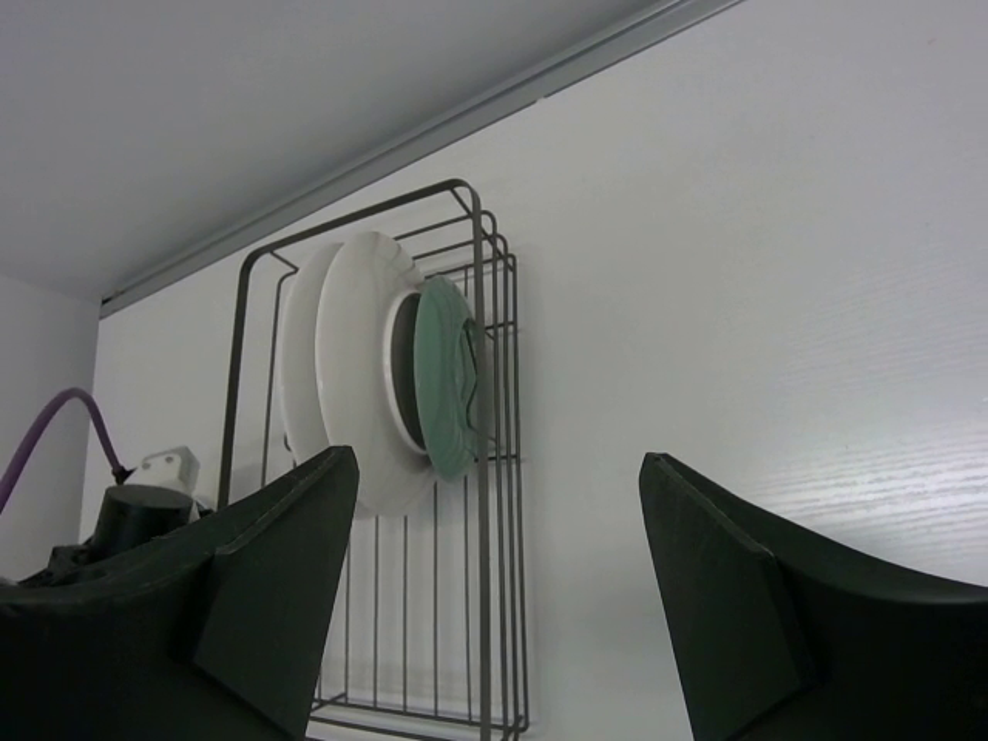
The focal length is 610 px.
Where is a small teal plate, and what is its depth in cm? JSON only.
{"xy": [448, 380], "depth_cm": 39.8}
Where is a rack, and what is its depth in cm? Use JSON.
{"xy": [497, 457], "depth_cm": 47.8}
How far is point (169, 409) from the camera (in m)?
0.738
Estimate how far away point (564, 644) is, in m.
0.436
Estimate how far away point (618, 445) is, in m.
0.451
